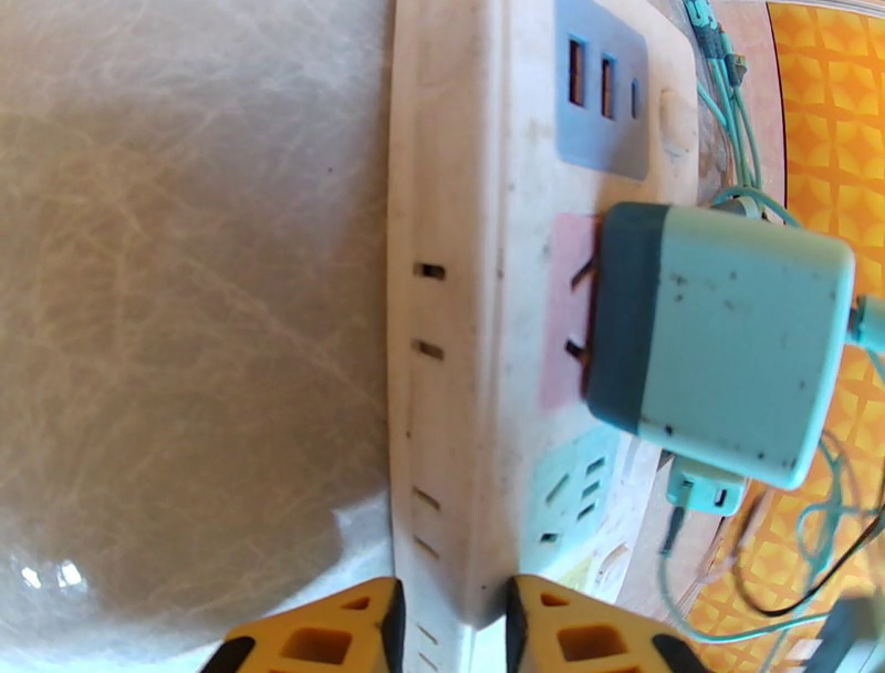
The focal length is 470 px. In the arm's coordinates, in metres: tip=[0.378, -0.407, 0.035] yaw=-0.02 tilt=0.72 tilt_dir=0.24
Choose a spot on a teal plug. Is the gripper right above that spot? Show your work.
Teal plug: at (720, 344)
Where the gripper would land: (456, 585)
Offset right in the picture ≈ 0.020 m
Offset up in the picture ≈ 0.057 m
Picture right, in the arm's axes = (cos(yaw), sin(yaw)) = (cos(-0.02), sin(-0.02)) = (1.000, -0.020)
Picture up, in the arm's axes = (-sin(yaw), cos(yaw)) = (0.020, 1.000)
Move = offset right × picture right + offset up × picture up = 0.020 × (1.000, -0.020) + 0.057 × (0.020, 1.000) = (0.021, 0.057) m
Target = tip + move = (0.378, -0.407) + (0.021, 0.057) = (0.399, -0.350) m
Distance to move = √(0.021² + 0.057²) = 0.061 m
Lined up (within 0.02 m)? 0.061 ≥ 0.02, so no
